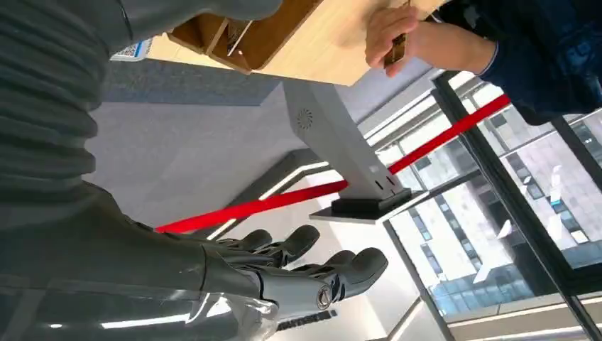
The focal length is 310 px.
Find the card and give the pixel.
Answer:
(400, 50)

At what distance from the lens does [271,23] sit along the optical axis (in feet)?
0.66

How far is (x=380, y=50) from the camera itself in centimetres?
45.4

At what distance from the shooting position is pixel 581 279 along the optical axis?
227.8 cm

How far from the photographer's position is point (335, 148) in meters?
1.28

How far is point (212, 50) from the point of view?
20.2 centimetres
